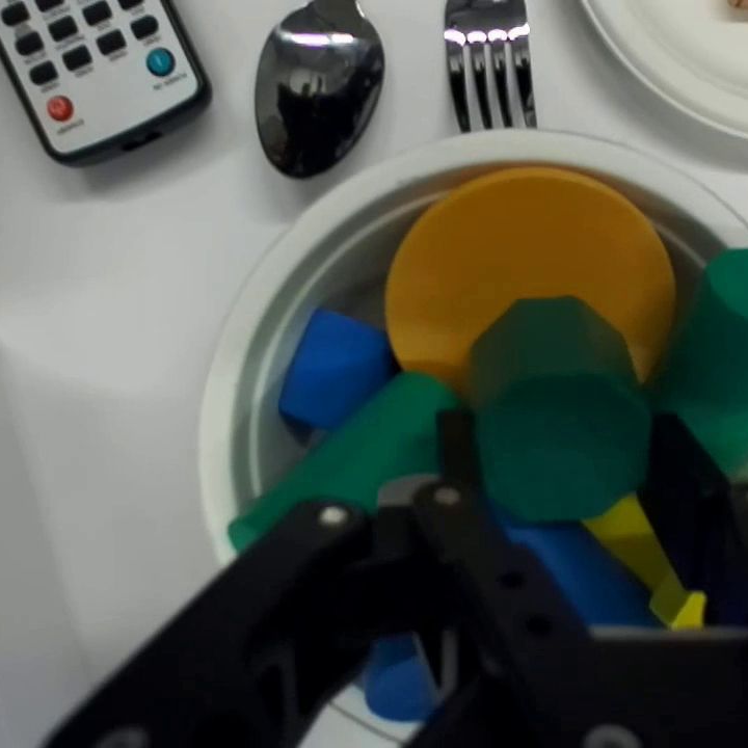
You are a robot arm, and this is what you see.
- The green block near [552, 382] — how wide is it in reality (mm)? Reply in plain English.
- Measured across, the green block near [552, 382] comes to 34mm.
